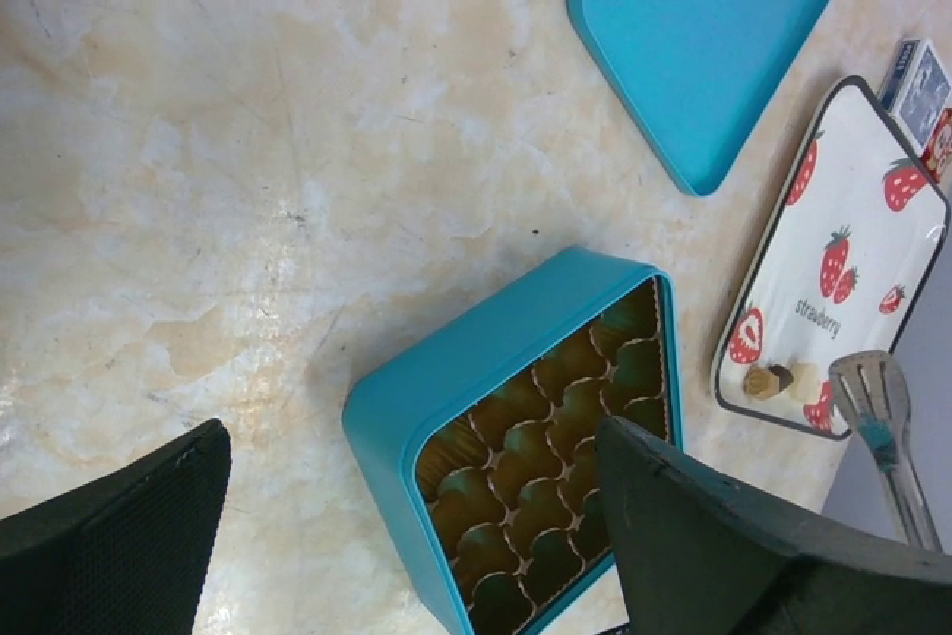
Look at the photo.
The depth of the box @ (473, 416) is 30.5 centimetres.
With respect to the fingers, the box @ (473, 416) is located on the right.
